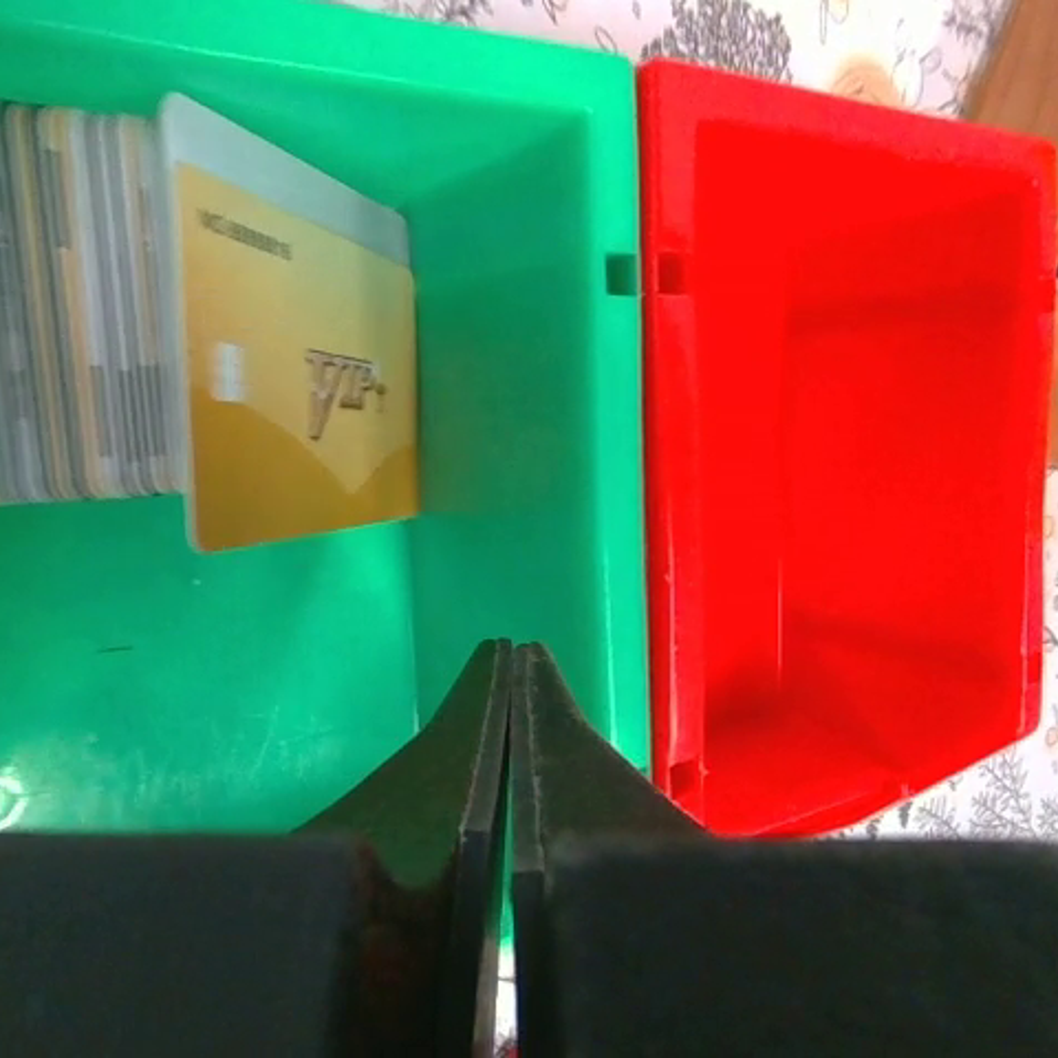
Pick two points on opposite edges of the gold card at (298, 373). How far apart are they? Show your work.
Real size ≈ 5.3 cm
Edges: (291, 211), (306, 533)
Apparent size = sqrt((306 - 291)^2 + (533 - 211)^2) = 322 px
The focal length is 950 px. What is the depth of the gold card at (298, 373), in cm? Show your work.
Distance = focal length * real size / apparent size = 950 * 5.3 / 322 = 15.6 cm
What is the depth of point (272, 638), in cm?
21.0
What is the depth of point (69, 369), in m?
0.129
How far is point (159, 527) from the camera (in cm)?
19.5
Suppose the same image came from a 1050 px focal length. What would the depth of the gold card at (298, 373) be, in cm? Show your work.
Distance = focal length * real size / apparent size = 1050 * 5.3 / 322 = 17.3 cm
